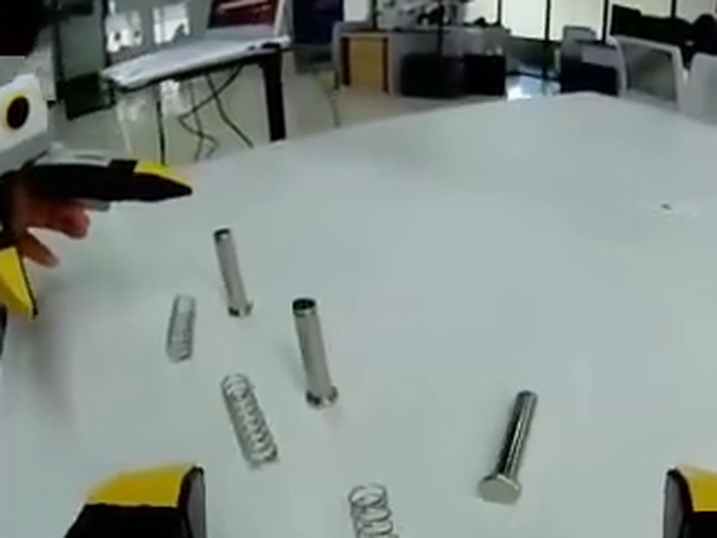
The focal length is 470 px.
### Tell me which of pixel <438, 447> and pixel <436, 18> is more distant from the lens.
pixel <436, 18>

### Would pixel <445, 39> be more than 800 cm from the camera in this shot?
no

### Which sits in front relative to the camera, pixel <141, 333> or pixel <309, 141>?
pixel <141, 333>

